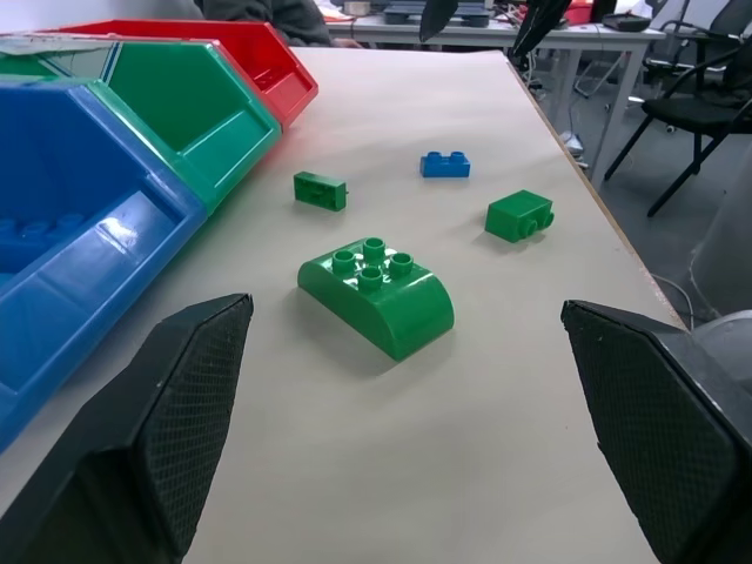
Prompt: What's the actual width across the small green block at 521,214 (millimetres)?
Response: Width-wise, the small green block at 521,214 comes in at 36 mm.

